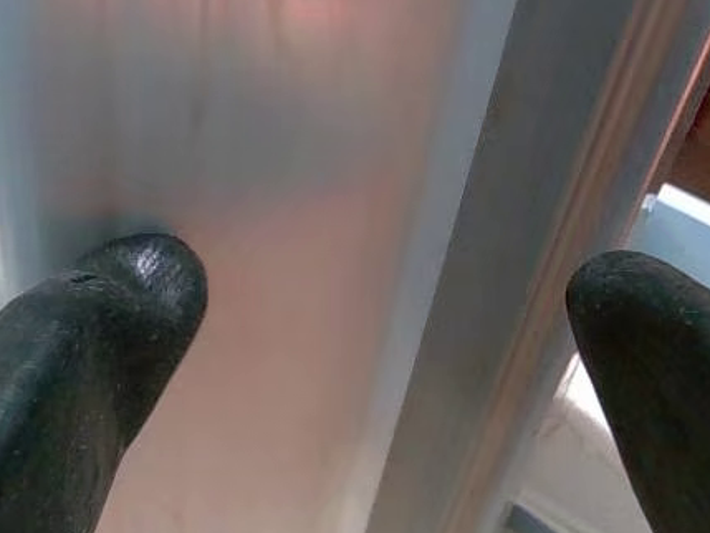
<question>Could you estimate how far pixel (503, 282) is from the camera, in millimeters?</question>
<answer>It's roughly 130 mm from the lens.</answer>
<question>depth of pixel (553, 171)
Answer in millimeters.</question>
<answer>The depth is 116 mm.</answer>
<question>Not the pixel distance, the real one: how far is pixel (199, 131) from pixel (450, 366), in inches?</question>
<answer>About 3.0 in.</answer>
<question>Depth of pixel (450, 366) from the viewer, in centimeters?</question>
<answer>It's 14.4 cm away.</answer>
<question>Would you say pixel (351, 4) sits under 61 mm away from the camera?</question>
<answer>nope</answer>
